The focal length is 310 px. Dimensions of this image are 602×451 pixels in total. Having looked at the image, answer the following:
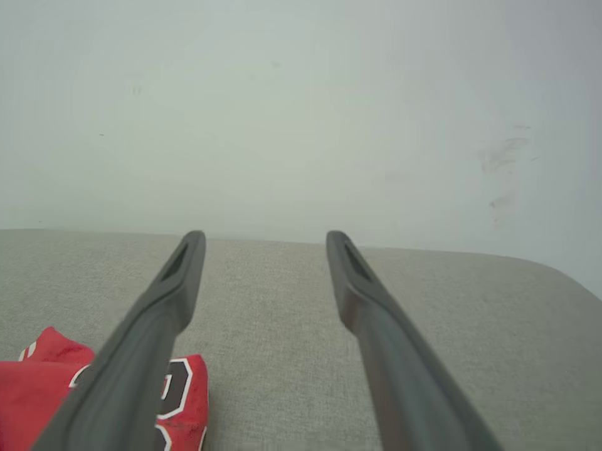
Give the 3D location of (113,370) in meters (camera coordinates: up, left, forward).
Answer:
(-0.029, 0.037, 0.056)

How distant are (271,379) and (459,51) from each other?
0.599 meters

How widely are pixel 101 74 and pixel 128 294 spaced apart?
534mm

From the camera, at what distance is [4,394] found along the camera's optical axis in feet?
0.614

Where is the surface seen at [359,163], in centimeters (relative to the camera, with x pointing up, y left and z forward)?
(12.7, -11.5, 63.7)

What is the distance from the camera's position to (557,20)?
0.525 m

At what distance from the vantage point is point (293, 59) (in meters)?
0.572

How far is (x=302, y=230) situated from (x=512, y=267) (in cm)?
38.2

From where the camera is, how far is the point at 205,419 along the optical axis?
191 mm

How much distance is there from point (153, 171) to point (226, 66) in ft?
0.937

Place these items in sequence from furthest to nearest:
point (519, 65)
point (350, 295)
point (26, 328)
point (519, 65) > point (26, 328) > point (350, 295)

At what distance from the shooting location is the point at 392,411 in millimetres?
64

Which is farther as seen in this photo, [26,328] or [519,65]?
[519,65]

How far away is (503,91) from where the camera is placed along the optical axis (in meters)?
0.570

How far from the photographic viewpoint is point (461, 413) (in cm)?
5.8

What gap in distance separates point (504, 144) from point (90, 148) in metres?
0.874

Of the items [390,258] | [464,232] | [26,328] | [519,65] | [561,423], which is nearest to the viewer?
[561,423]

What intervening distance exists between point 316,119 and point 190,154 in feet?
0.919

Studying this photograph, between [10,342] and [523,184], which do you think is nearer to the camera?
[10,342]

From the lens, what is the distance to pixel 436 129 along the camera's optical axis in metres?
0.602

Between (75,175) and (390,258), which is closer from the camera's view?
(390,258)

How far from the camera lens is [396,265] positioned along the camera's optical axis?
1.457 feet

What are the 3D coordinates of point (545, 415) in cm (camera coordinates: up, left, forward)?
(-14.3, -18.3, 24.4)
